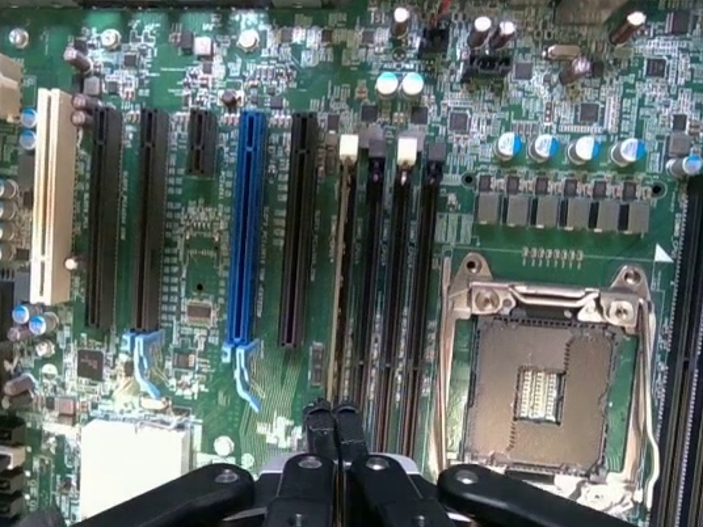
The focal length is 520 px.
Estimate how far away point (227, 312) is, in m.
0.21
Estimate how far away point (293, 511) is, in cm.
8.8
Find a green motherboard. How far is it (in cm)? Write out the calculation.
Location: (502, 345)
Edges: (74, 251), (678, 256)
Span in pixels = sqrt((678 - 74)**2 + (256 - 251)**2) = 604 px
Actual span ~ 23.6 cm
Depth = focal length * actual span / span in pixels = 520 * 23.6 / 604 = 20.3 cm
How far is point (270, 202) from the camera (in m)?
0.21
